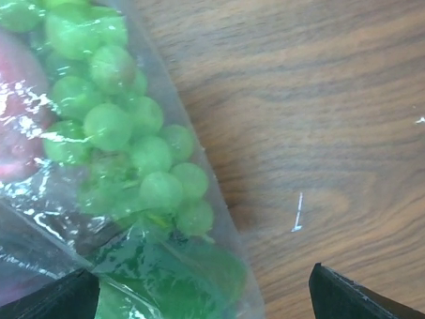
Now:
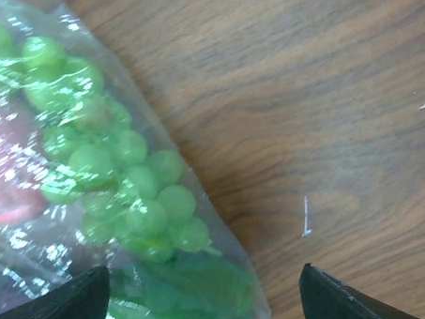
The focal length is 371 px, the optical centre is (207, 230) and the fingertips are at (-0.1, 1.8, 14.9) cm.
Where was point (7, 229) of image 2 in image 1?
out of view
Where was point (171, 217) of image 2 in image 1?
[186, 195]
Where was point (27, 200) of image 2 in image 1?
[25, 155]
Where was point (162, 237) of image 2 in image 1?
[173, 215]
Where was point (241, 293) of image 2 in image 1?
[238, 282]
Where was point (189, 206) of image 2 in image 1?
[203, 186]
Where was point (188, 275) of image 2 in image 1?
[193, 258]
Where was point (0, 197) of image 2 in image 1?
out of view
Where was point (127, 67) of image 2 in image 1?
[146, 29]
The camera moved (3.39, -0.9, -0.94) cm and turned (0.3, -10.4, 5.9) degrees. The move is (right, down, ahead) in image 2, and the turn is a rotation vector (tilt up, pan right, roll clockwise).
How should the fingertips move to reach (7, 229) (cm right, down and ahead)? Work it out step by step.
Same point in image 1: out of view, so can't triangulate
Depth ≈ 16.4 cm
Right of the camera ≈ -9.0 cm
Down from the camera ≈ 0.0 cm
From the fingertips = (right, down, depth) - fingertips = (-9.0, 0.0, 16.4) - (-0.1, 1.8, 14.9) = (-8.9, -1.8, 1.5) cm
Is that point where the fingertips would close? no
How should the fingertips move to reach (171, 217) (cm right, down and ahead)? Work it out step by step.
Same point in image 1: (186, 195)
Lens distortion: small
Without the rotation = (186, 195) rotated by (-0.3, 10.4, -5.9) degrees = (250, 196)
Disparity in x = 250 - 171 = 79 px
Pixels from centre = 250 - 207 = 43 px
Depth = (focal length · move right - pixels from centre · move ahead) / disparity = (371 · 3.39 - 43 · (-0.94)) / 79 = (1257.69 - (-40.42)) / 79 = 1298.11 / 79 = 16.4 cm
Right of the camera = (x - centre x) · depth / focal length = (171 - 207) · 16.4 / 371 = -1.6 cm
Down from the camera = (y - centre y) · depth / focal length = (217 - 230) · 16.4 / 371 = -0.6 cm
From the fingertips = (right, down, depth) - fingertips = (-1.6, -0.6, 16.4) - (-0.1, 1.8, 14.9) = (-1.5, -2.4, 1.5) cm
Is that point where the fingertips would close? no
